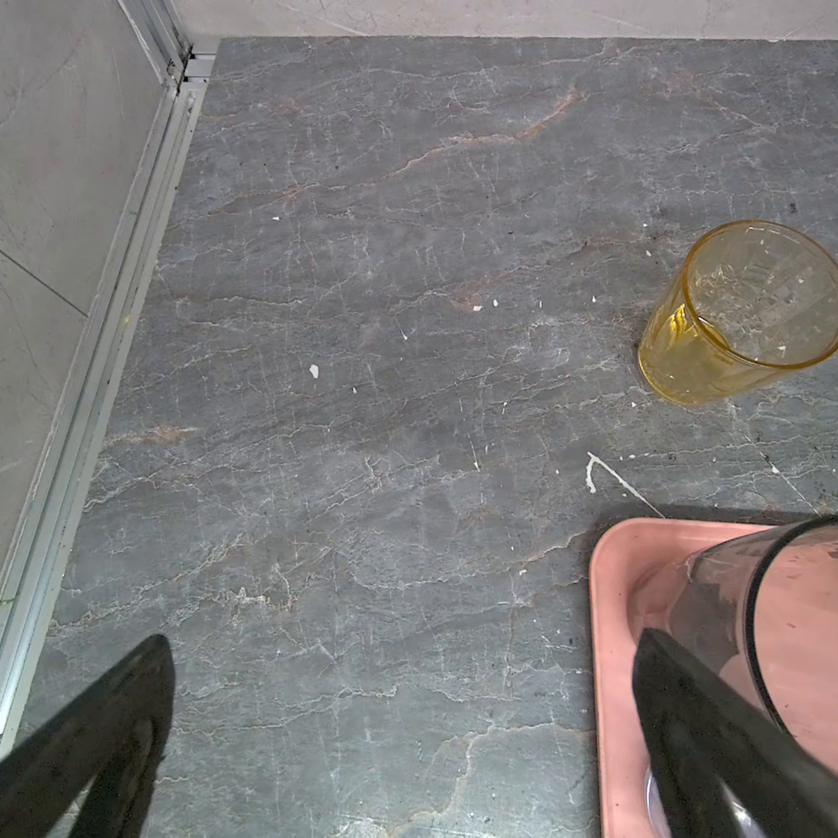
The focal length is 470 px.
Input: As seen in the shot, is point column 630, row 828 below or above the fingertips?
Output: Below
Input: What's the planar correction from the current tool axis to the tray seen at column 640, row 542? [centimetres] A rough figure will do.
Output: Right: 15 cm, then down: 12 cm
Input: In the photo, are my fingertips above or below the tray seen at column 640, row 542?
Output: Below
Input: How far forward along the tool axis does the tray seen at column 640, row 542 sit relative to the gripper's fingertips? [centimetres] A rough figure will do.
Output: 16 cm
